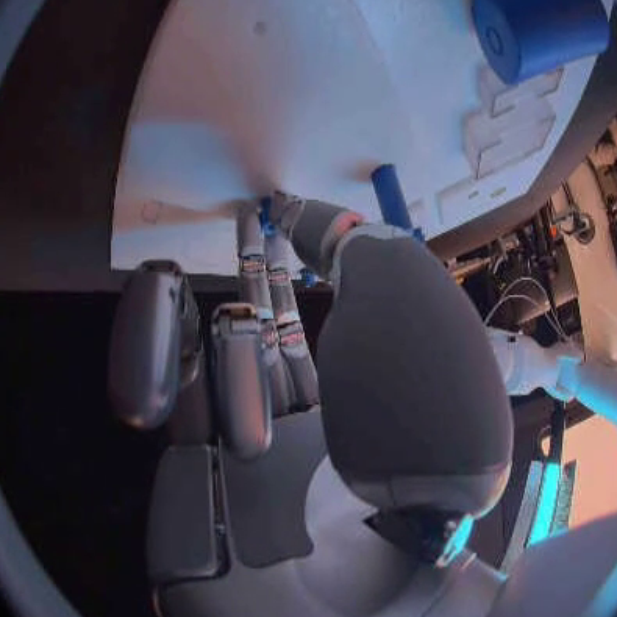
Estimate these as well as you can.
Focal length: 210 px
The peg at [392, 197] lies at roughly 106 mm from the camera.
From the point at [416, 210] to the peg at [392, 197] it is 113 mm.
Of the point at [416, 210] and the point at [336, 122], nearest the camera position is the point at [336, 122].
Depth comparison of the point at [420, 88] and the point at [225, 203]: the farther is the point at [225, 203].
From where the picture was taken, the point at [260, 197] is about 129 mm away.
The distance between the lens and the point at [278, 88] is 66 mm.
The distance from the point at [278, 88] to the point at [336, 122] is 34 mm.
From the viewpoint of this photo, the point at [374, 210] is 177 mm away.
